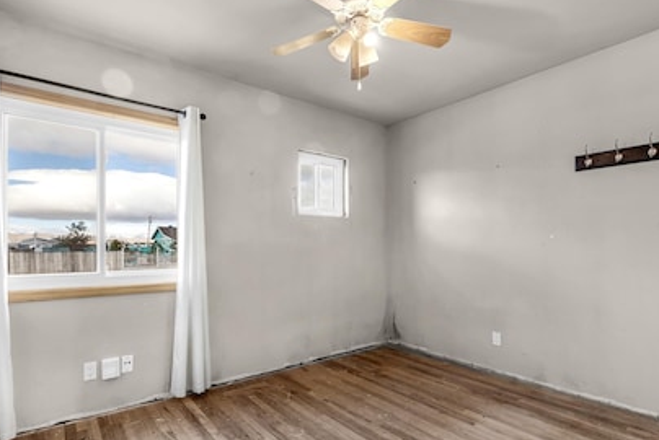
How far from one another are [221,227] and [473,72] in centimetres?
255

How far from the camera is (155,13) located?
2478mm

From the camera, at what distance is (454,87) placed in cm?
375

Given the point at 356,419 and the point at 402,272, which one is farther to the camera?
the point at 402,272

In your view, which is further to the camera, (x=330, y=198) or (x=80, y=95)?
(x=330, y=198)

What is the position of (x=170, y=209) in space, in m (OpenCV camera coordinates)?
(-1.31, -0.07, 3.13)

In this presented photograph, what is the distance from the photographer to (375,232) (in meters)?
4.71

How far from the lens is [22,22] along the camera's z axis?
2512mm

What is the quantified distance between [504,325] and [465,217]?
1099mm

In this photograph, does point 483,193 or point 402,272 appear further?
point 402,272

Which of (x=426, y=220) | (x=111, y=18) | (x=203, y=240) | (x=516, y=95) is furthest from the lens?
(x=426, y=220)

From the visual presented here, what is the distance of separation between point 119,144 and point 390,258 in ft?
10.4

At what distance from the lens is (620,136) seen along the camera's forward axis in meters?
3.01

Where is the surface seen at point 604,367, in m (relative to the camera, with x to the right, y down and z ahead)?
(2.08, 1.14, 2.96)

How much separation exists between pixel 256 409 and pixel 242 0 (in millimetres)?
2725

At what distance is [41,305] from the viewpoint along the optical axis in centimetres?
245

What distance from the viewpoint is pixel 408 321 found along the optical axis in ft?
14.8

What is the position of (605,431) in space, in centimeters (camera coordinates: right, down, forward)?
(178, 138, 249)

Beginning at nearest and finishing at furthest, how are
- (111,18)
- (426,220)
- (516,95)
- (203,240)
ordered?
1. (111,18)
2. (203,240)
3. (516,95)
4. (426,220)

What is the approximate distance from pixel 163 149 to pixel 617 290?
3.65 metres

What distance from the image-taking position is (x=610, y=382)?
2.92 meters

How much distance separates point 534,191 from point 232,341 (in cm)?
297

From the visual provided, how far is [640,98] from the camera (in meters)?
2.92
